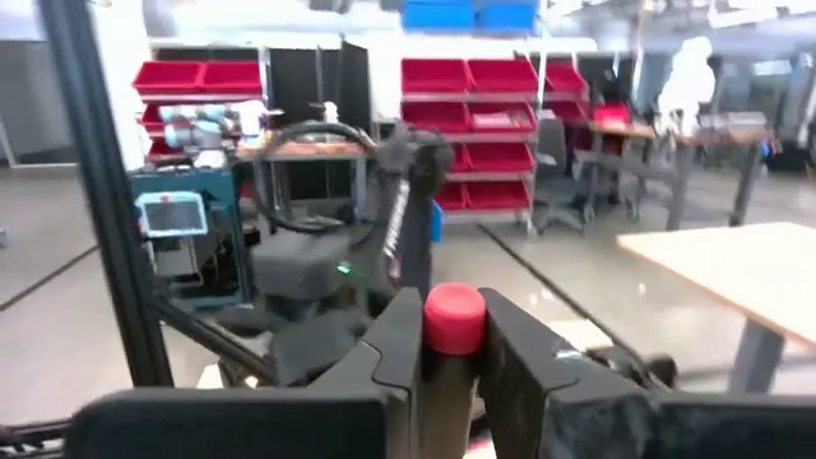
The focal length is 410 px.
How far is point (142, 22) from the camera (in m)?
3.890
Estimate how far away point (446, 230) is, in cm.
398.0
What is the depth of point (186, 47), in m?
3.726
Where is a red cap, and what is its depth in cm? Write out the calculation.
Pixel: (455, 316)
Opposite edges: (455, 282), (455, 356)
Span in pixels = 356 - 282 = 74 px
Actual span: about 1.7 cm
Distance from the camera = focal length * actual span / span in pixels = 410 * 1.7 / 74 = 9.4 cm
